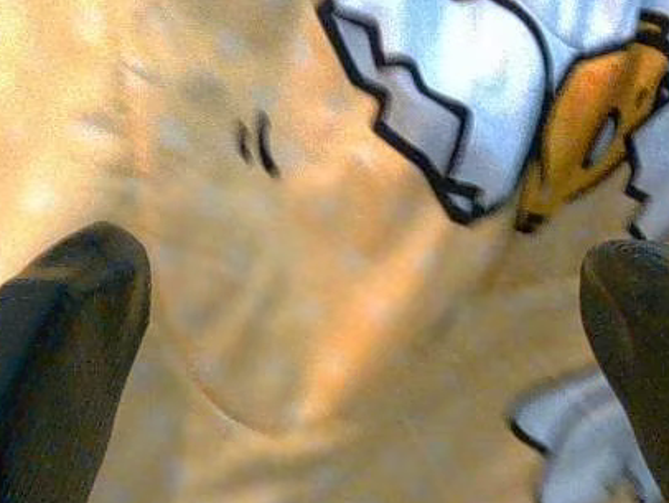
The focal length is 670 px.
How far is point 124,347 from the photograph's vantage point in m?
0.094

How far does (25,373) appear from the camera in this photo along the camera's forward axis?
0.211 ft

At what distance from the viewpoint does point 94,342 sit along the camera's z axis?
3.11 inches

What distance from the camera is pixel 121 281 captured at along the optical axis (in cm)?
9.0

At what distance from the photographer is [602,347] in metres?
0.102

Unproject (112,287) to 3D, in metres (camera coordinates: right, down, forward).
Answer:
(-0.029, 0.005, 0.086)

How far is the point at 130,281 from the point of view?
0.312ft

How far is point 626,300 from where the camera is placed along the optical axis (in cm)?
9.3

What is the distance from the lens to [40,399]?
0.214 ft

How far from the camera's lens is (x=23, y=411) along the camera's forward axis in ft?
0.206
